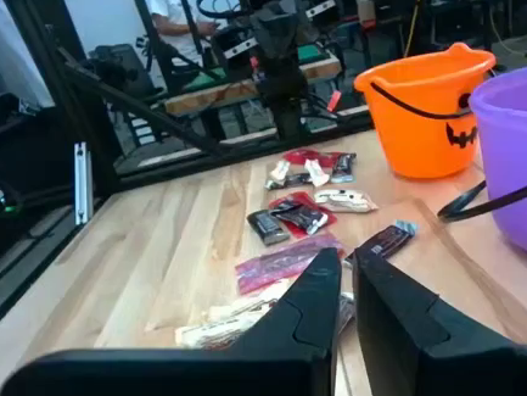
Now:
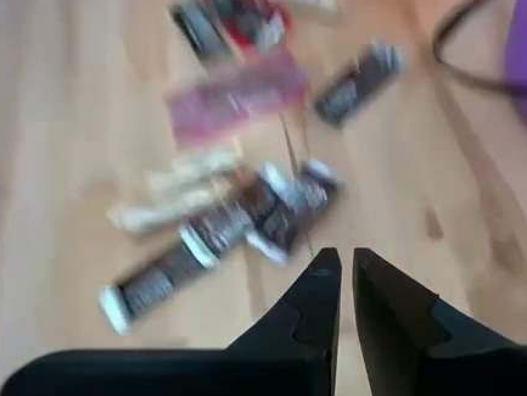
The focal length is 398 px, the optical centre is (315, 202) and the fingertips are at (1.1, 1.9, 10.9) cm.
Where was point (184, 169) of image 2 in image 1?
[240, 303]
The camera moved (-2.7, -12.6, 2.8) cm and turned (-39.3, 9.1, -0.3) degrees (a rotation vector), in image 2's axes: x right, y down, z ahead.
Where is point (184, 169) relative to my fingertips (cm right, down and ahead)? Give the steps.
Match in image 1: (240, 303)
Lens distortion: small
Without the rotation = (240, 303) rotated by (39.3, -9.1, 0.3) degrees = (161, 13)
Shift in y = 13 - 169 = -156 px
Pixels from centre = 13 - 202 = -189 px
Depth = (focal length × move down - pixels from centre × move ahead) / shift = (398 × (-12.6) - (-189) × 2.8) / (-156) = (-5014.8 - (-529.2)) / (-156) = -4485.6 / (-156) = 28.8 cm
Right of the camera = (x - centre x) × depth / focal length = (184 - 315) × 28.8 / 398 = -9.5 cm
Down from the camera = (y - centre y) × depth / focal length = (169 - 202) × 28.8 / 398 = -2.4 cm
From the fingertips = (right, down, depth) - fingertips = (-9.5, -2.4, 28.8) - (1.1, 1.9, 10.9) = (-10.6, -4.3, 17.9) cm
Between the fingers? no
